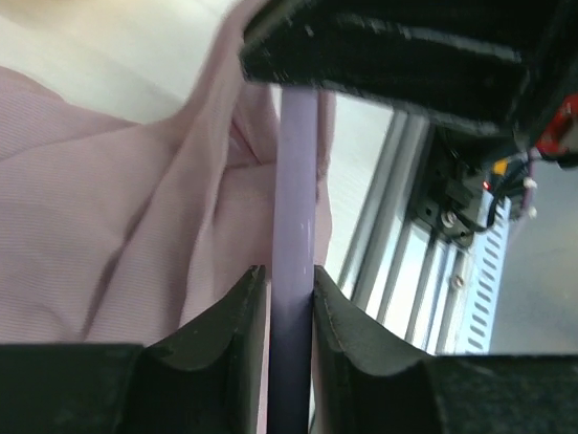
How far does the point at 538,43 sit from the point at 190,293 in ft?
0.60

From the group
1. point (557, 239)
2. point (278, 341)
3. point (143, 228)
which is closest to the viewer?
point (278, 341)

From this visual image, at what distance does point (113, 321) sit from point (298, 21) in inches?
6.48

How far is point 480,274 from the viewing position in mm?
364

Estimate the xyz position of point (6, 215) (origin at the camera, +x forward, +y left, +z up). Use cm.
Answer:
(17.8, 12.5, 0.1)

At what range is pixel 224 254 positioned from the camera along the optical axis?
230mm

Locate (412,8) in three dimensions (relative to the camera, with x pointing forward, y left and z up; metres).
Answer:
(0.103, -0.031, 0.052)

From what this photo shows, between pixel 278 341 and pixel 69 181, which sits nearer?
pixel 278 341

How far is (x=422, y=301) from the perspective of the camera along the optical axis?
12.93 inches

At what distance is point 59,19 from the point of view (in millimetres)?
246

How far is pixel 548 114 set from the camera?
4.05 inches

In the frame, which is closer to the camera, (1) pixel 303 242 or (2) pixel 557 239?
(1) pixel 303 242

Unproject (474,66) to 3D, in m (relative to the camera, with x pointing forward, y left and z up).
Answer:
(0.111, -0.050, 0.040)

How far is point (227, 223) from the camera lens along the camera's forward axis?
234 millimetres

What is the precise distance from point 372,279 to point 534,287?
19.5cm

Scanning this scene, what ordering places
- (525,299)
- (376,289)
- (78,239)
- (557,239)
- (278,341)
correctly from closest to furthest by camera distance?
1. (278,341)
2. (78,239)
3. (376,289)
4. (525,299)
5. (557,239)

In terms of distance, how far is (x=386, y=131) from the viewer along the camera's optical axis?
0.35 metres

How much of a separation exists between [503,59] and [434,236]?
26.0 cm

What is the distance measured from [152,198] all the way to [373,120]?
0.21m

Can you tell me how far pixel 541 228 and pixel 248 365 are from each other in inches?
16.90

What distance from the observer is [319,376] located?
0.10 metres

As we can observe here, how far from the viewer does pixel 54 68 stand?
0.24 m

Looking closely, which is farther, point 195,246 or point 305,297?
point 195,246
